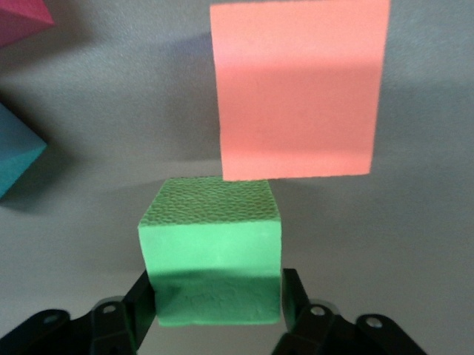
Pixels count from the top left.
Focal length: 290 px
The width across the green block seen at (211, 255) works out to six centimetres.
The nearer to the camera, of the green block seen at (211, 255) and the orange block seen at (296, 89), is the orange block.
